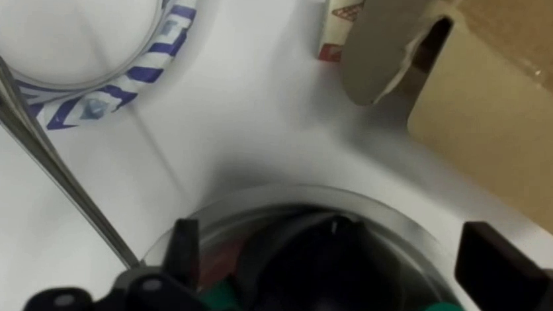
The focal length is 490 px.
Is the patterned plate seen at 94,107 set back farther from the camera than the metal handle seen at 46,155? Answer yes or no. Yes.
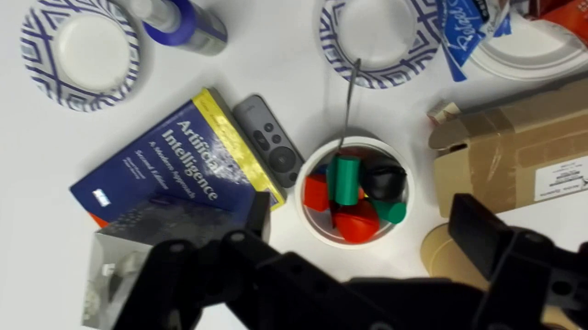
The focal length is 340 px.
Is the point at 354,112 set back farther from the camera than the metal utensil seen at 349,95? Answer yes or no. Yes.
